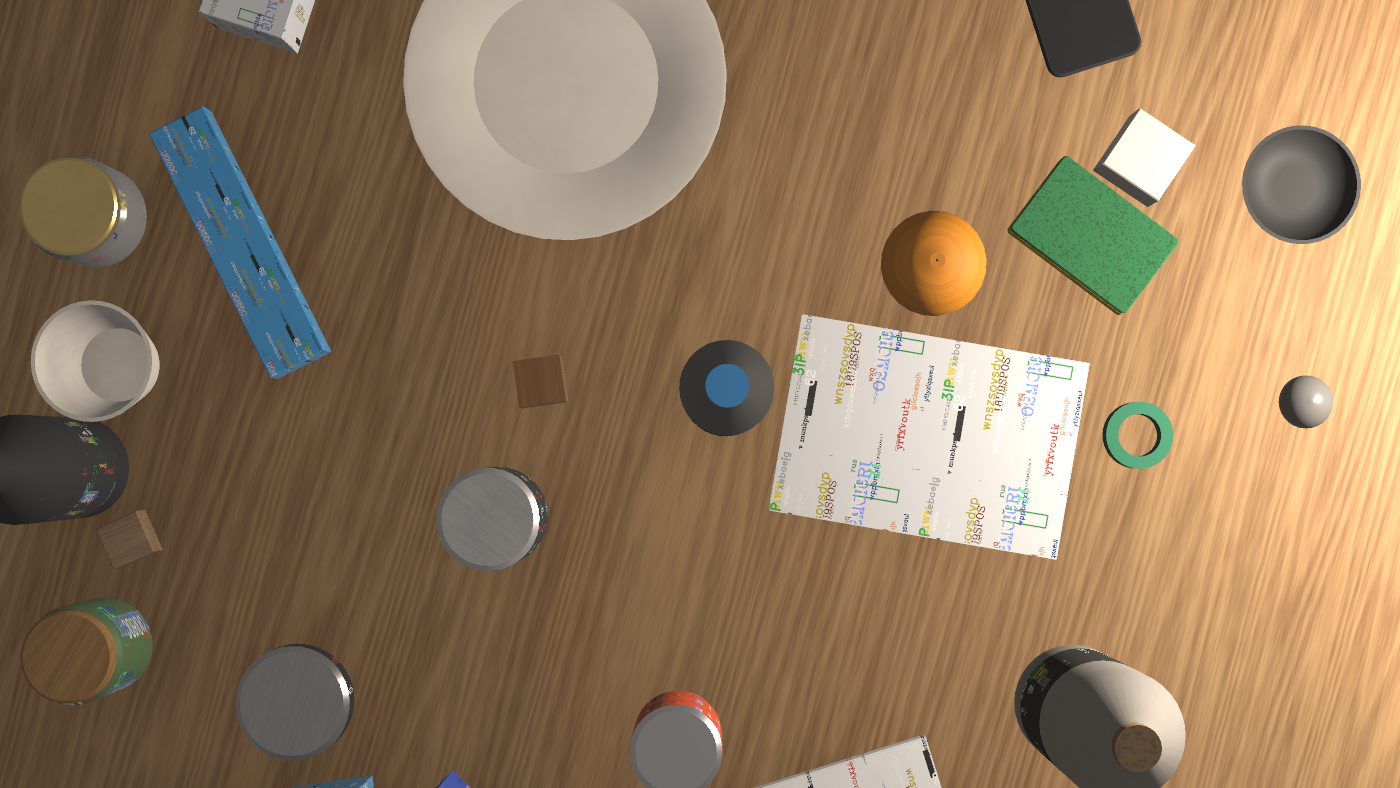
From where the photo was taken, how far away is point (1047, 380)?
2007 millimetres

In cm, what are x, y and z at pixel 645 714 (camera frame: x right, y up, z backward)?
(-3.9, -23.0, -192.4)

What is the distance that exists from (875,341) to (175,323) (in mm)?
529

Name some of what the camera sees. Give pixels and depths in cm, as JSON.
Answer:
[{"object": "plate", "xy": [565, 107], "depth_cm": 203.1}, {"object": "block", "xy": [540, 381], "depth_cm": 199.5}]

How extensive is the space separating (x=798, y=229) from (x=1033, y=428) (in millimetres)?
232

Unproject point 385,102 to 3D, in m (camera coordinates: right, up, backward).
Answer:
(-0.239, 0.221, -2.036)

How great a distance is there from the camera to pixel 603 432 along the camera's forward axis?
203.0 centimetres

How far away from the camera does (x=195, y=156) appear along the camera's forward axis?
6.553 feet

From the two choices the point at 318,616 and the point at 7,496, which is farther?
the point at 318,616

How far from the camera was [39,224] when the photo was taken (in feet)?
6.37

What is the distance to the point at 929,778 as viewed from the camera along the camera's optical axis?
200.7 cm

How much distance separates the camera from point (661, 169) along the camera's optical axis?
202.1 centimetres

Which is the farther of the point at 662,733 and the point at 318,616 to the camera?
the point at 318,616

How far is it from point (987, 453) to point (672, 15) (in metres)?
0.41

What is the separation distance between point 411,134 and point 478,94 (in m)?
0.06

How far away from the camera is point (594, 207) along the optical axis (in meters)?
2.02

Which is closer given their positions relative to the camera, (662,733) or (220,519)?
(662,733)

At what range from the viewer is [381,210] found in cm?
203.4
